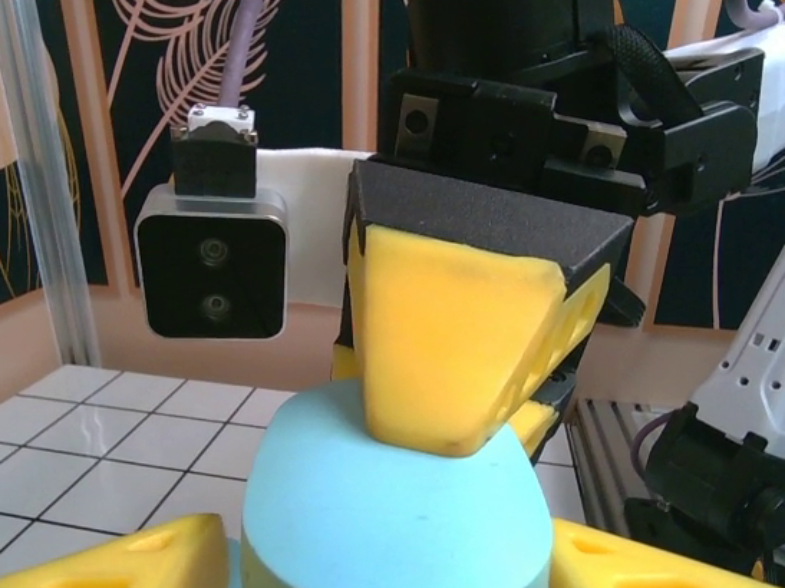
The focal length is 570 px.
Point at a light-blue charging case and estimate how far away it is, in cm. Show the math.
Pixel: (396, 562)
Endpoints: (243, 529), (551, 529)
Size in the image = 551 - 243 = 308 px
Physical size: about 3.7 cm
Distance = focal length * physical size / size in the image = 570 * 3.7 / 308 = 6.8 cm
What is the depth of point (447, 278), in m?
0.088
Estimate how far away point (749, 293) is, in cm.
66.4
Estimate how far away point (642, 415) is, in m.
0.711
